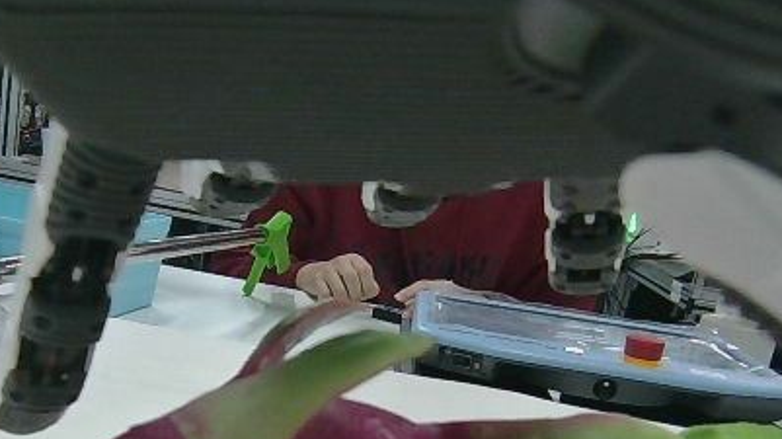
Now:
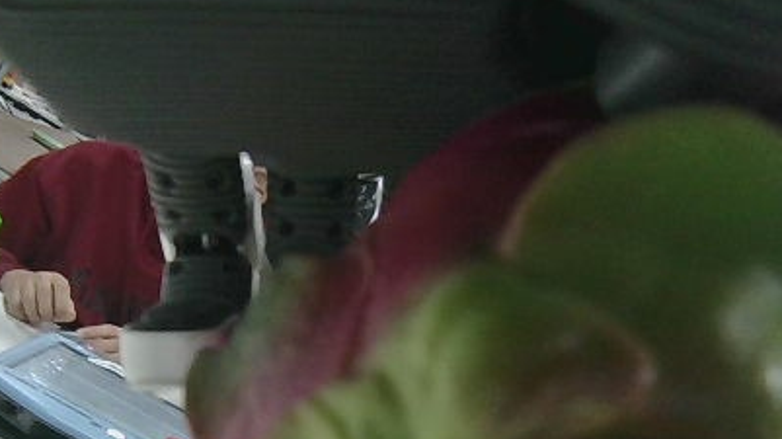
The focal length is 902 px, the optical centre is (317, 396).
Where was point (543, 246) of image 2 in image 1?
out of view
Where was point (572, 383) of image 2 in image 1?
out of view
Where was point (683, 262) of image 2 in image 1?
out of view
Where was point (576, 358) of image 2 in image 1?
out of view
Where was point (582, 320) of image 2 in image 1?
out of view
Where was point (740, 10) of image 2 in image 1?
on the gripper
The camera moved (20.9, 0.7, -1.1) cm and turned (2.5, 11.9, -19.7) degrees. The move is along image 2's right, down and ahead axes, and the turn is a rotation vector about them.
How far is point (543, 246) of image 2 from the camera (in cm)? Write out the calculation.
Same point in image 1: out of view, so can't triangulate
Depth ~ 7.1 cm
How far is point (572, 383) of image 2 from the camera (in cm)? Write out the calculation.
Same point in image 1: out of view, so can't triangulate
Depth ~ 6.7 cm
